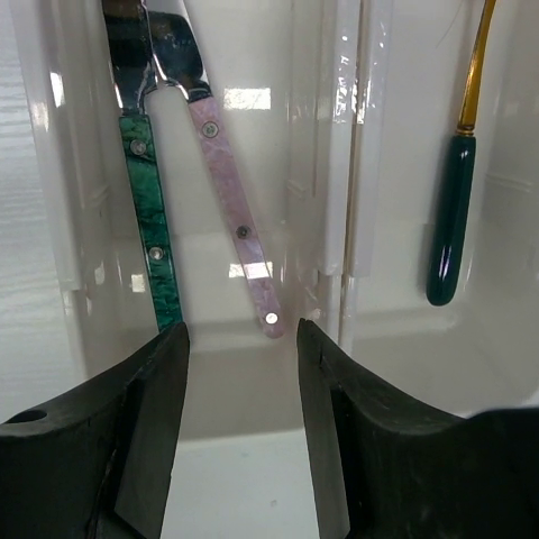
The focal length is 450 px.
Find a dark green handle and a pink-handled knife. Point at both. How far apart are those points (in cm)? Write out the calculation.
Dark green handle: at (447, 252), depth ≈ 21.5 cm
Pink-handled knife: at (180, 66), depth ≈ 17.3 cm
Difference across the image ≈ 14.1 cm
Depth difference = 21.5 - 17.3 = 4.2 cm
Distance = √(difference across the image² + depth difference²) = √(14.1² + 4.2²) = 14.7 cm
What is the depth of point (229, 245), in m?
0.209
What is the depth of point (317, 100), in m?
0.150
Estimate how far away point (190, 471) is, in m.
0.259
